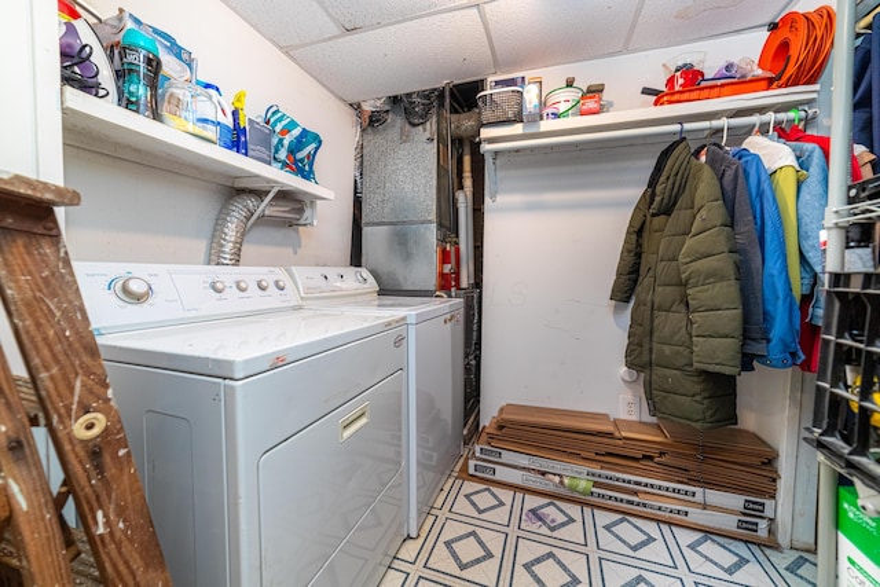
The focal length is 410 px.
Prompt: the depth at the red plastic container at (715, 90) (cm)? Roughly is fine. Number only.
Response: 157

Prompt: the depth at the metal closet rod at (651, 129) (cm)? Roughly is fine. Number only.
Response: 164

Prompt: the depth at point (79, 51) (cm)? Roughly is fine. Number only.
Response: 102

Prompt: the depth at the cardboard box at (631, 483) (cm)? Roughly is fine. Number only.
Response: 171

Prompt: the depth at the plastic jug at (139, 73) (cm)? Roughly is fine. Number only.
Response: 112

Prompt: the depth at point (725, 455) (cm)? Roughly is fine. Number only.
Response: 164

